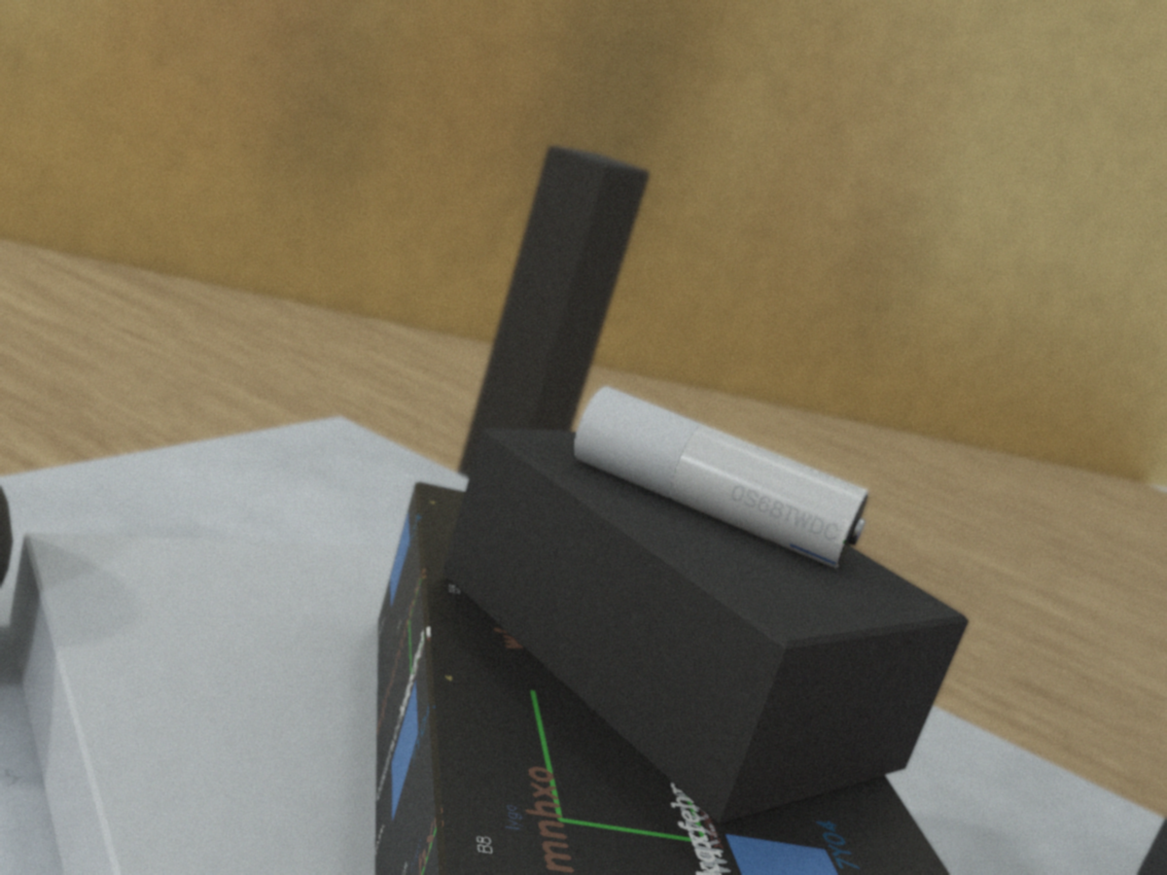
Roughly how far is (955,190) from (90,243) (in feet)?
8.062

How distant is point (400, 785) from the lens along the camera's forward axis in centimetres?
19.4

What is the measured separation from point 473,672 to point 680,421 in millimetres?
55

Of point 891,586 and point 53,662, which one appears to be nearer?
point 891,586

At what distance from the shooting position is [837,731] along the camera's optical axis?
18.6cm

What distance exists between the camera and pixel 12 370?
7.015 feet

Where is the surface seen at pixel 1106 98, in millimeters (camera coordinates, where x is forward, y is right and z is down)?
(3645, 1599, -1037)

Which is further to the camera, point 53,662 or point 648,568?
point 53,662

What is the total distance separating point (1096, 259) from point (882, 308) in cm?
76.9

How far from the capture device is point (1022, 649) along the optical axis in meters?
2.302

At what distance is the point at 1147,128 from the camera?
3725mm

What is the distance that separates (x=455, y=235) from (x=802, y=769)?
3.128 m

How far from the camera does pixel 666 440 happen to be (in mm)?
204

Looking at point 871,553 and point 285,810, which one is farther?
point 871,553

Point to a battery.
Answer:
(722, 475)

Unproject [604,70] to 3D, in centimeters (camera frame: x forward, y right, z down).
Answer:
(318.1, 5.6, -98.0)

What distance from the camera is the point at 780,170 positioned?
342.9 cm

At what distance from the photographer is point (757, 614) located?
0.567 feet
